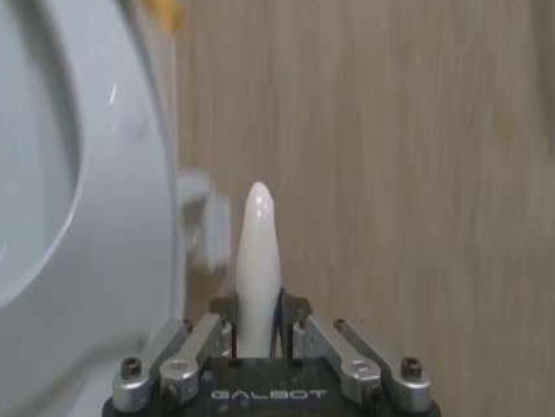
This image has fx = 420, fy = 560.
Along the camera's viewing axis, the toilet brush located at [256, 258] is 20 cm out.
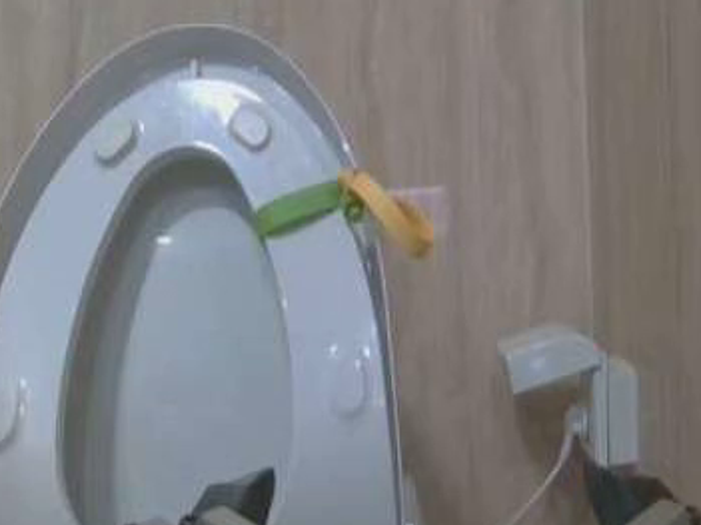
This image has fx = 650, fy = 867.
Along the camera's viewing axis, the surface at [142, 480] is 62 cm out.
